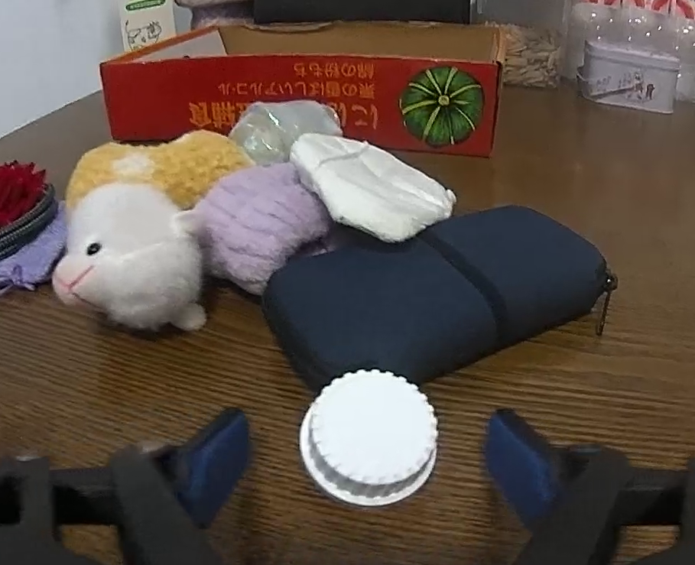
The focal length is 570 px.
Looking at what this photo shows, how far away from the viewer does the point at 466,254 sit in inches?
8.63

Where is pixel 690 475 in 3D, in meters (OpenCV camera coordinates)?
(0.054, 0.031, 0.074)

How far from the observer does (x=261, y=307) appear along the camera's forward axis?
0.730ft

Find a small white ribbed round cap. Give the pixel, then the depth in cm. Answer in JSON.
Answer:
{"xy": [370, 436], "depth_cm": 15.3}

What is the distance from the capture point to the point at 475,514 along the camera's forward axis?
15.2 centimetres

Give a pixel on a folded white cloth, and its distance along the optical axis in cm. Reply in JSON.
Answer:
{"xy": [368, 189], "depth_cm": 22.8}

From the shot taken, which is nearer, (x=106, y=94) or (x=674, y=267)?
(x=674, y=267)

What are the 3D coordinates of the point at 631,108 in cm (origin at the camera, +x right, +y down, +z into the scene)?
(30.1, -18.7, 53.3)

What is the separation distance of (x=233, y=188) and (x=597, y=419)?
17.5 centimetres

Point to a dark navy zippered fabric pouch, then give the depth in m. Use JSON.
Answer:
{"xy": [437, 293], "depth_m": 0.201}

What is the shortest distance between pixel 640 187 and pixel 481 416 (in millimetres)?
254

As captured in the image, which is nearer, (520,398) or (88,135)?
(520,398)

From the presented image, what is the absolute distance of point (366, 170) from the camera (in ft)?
0.84

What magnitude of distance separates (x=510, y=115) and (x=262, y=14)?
1.123 feet

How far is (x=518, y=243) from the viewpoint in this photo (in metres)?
0.23

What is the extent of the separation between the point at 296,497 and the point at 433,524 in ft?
0.14

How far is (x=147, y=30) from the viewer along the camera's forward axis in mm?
641

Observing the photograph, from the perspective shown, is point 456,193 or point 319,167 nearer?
point 319,167

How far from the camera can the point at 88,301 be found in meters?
0.20

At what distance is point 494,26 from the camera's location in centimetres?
57.1
